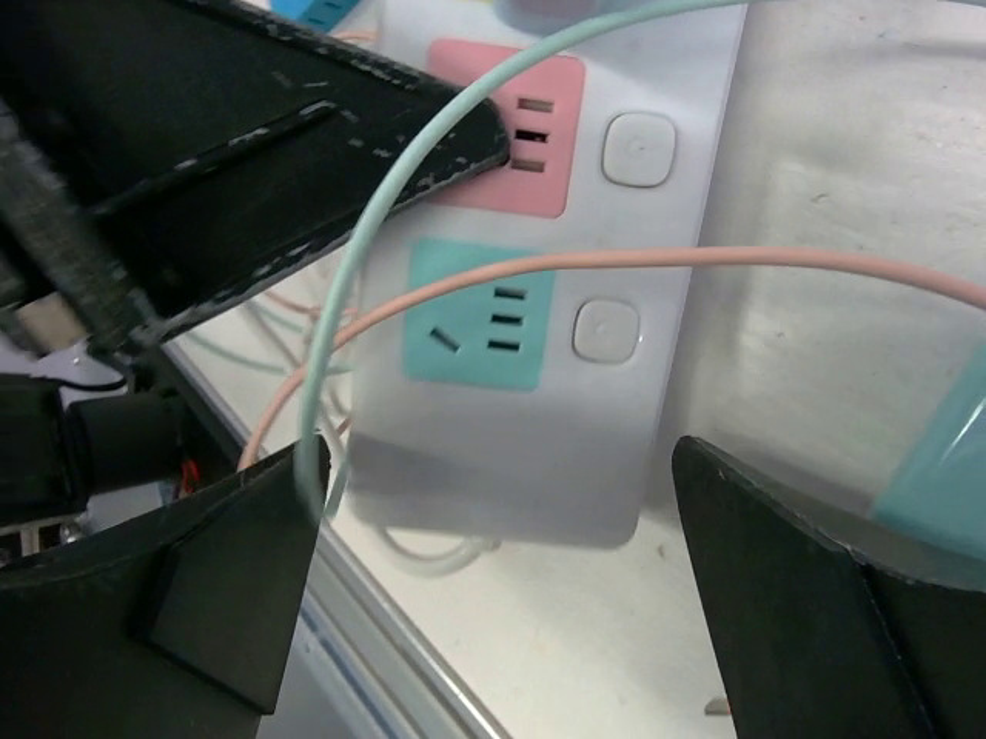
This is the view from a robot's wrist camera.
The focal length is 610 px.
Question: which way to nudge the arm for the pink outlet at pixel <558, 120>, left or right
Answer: right

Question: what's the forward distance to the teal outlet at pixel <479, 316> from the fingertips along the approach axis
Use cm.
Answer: About 1.7 centimetres, forward only.

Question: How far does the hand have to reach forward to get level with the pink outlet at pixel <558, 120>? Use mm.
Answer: Looks like 43 millimetres.

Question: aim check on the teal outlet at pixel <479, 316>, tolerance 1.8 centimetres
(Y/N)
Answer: N

